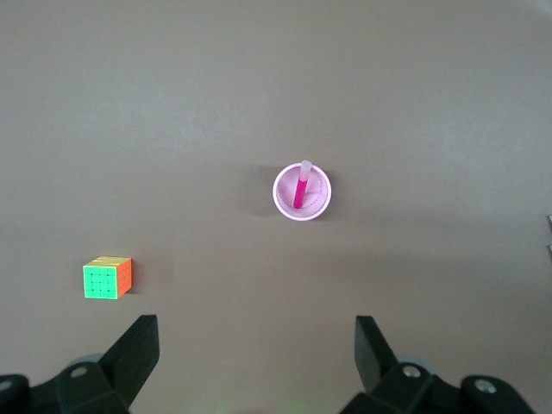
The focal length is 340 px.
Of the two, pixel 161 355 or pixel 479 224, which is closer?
pixel 479 224

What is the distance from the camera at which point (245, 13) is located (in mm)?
572

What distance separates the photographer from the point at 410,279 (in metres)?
0.636

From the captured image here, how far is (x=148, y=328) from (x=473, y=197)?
633mm

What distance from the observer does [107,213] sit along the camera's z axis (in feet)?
2.062

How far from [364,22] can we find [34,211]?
69.6 centimetres

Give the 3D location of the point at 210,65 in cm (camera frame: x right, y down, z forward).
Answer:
(-12.0, -25.6, 58.6)

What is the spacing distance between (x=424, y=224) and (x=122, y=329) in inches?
24.47

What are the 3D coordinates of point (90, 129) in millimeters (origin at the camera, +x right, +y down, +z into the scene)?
(-342, -148, 606)

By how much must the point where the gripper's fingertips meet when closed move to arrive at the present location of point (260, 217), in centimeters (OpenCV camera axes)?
(-2.2, -4.9, 46.0)

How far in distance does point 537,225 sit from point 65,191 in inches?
34.91

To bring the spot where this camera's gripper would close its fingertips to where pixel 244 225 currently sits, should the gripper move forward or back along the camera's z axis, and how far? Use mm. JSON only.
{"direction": "forward", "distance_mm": 463}

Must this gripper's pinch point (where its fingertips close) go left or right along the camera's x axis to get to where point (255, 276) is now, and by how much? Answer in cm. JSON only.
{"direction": "left", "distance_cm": 3.3}

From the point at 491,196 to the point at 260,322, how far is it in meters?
0.494

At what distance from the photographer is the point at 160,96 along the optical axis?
595 millimetres

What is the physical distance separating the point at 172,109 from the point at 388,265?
0.491m

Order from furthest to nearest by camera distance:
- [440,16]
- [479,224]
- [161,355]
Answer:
[161,355]
[479,224]
[440,16]

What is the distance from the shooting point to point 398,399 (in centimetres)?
8.9

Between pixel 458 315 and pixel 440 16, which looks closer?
pixel 440 16

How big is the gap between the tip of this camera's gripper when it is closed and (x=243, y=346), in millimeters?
542

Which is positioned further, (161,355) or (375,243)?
(161,355)

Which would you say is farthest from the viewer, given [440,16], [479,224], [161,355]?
[161,355]

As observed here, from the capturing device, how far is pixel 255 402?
679mm

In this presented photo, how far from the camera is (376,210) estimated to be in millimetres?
618

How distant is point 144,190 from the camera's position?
62.1cm

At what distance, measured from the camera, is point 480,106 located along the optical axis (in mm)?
588

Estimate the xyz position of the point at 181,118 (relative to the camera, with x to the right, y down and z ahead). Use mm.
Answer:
(-174, -166, 600)
